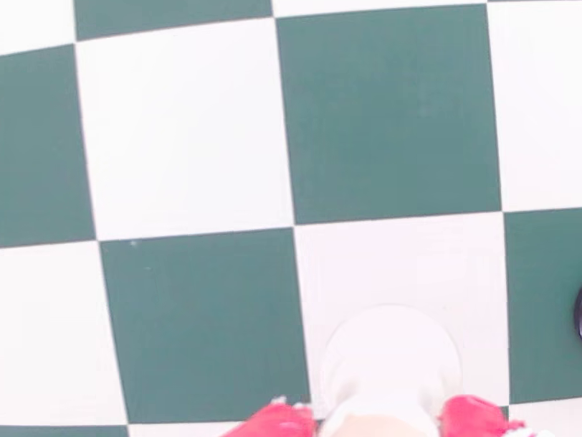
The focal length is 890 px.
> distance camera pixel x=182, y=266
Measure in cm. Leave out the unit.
16.3
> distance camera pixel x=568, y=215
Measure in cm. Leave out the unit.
15.5
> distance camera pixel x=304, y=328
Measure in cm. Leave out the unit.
16.3
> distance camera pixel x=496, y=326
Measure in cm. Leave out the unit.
16.0
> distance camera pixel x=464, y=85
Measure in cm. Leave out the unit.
15.2
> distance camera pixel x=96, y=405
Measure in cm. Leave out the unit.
17.0
